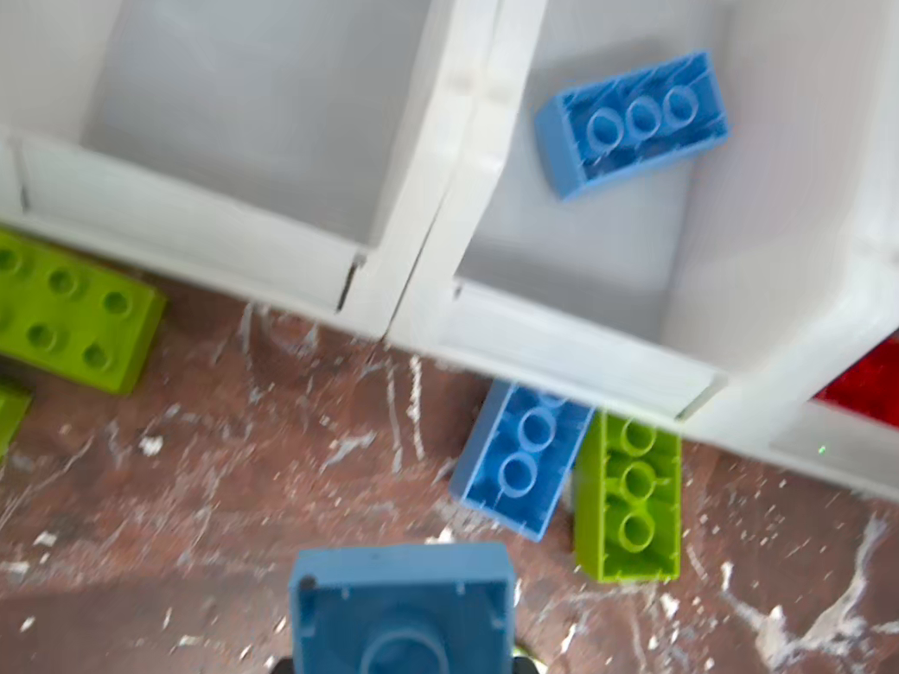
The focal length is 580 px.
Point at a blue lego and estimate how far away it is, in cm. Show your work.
Location: (637, 122)
Edge pixels: (541, 153), (720, 92)
Apparent size = sqrt((720 - 541)**2 + (153 - 92)**2) = 189 px
Real size ~ 7.0 cm
Depth = focal length * real size / apparent size = 580 * 7.0 / 189 = 21.5 cm
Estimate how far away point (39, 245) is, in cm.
17.3
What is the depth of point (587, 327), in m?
0.181
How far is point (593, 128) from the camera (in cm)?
21.1
